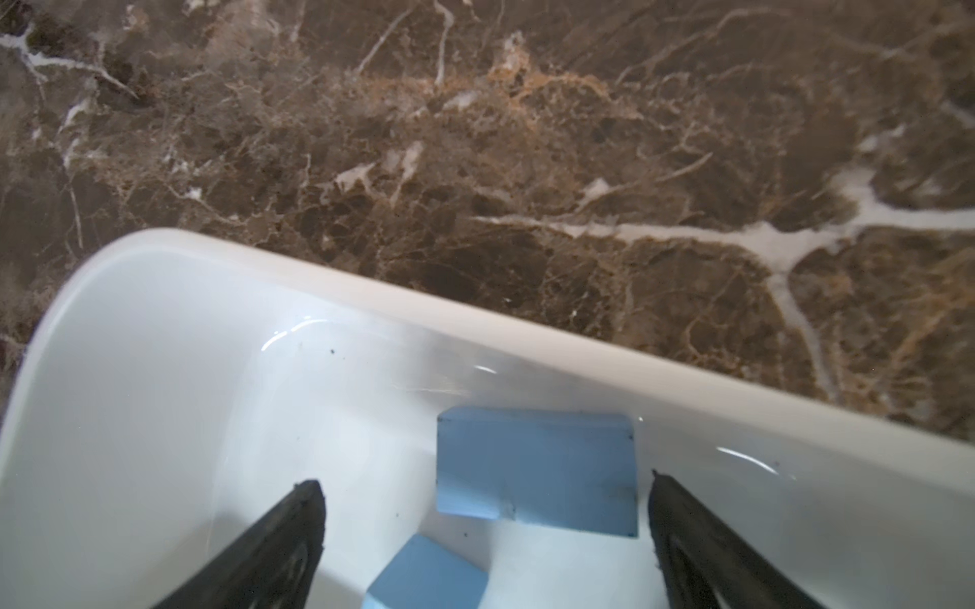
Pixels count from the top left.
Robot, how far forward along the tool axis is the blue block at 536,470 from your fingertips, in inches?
0.3 in

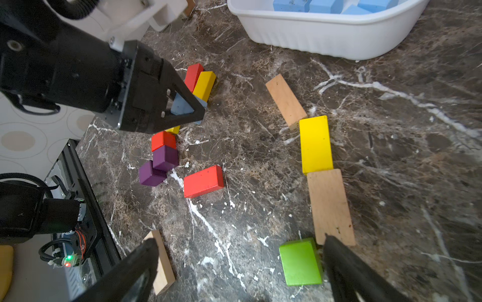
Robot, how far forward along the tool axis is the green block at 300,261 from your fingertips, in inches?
1.2 in

